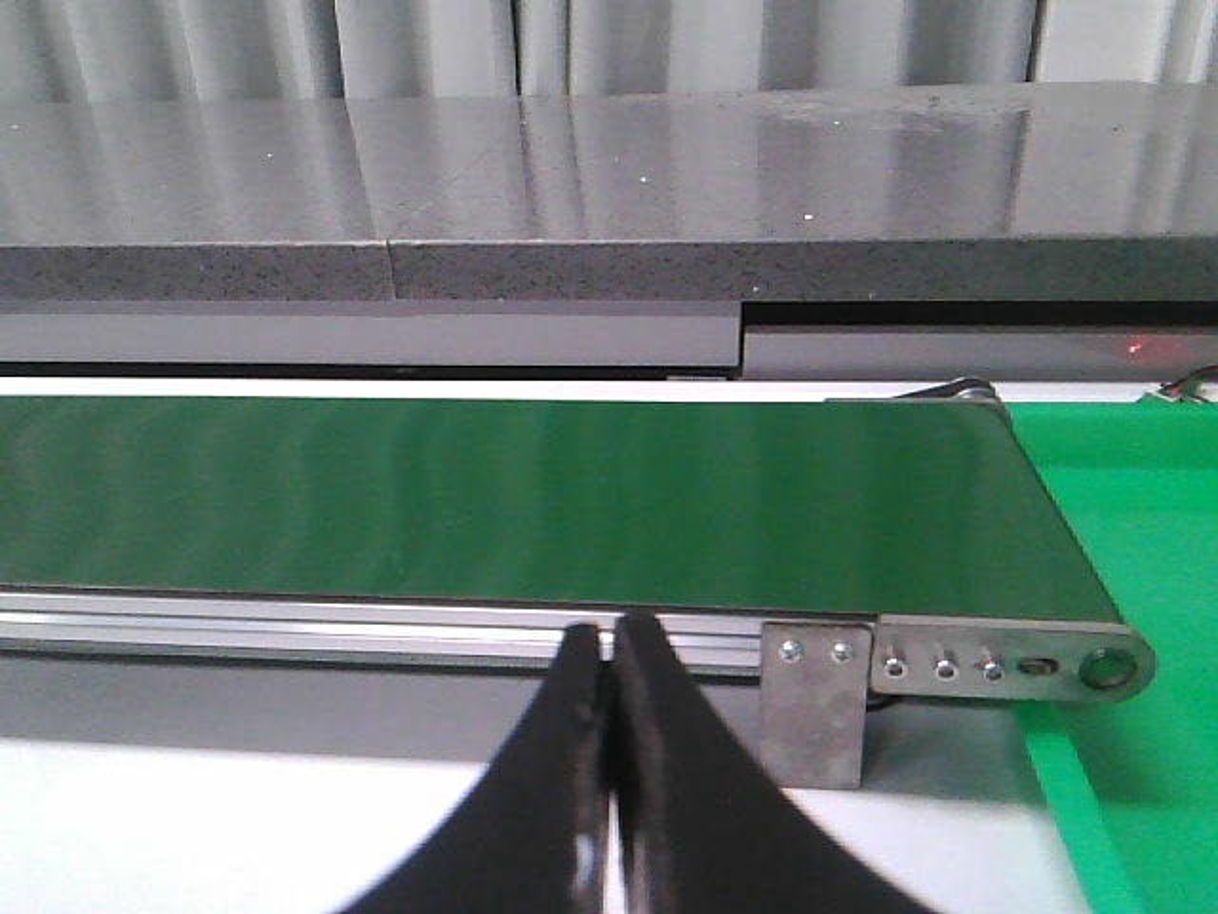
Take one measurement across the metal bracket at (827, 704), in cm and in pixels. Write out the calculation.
Real size ≈ 3.2 cm
Opposite edges: (761, 700), (864, 707)
Size in the image = √((864 − 761)² + (707 − 700)²) = 103 px
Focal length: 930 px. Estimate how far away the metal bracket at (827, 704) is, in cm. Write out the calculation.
Distance from the camera = focal length × real size ÷ size in the image = 930 × 3.2 ÷ 103 = 28.9 cm
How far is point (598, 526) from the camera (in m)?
0.339
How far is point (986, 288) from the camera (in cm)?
55.5
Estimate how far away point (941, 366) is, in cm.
60.0
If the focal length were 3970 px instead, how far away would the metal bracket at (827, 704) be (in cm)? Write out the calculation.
Distance from the camera = focal length × real size ÷ size in the image = 3970 × 3.2 ÷ 103 = 123.3 cm
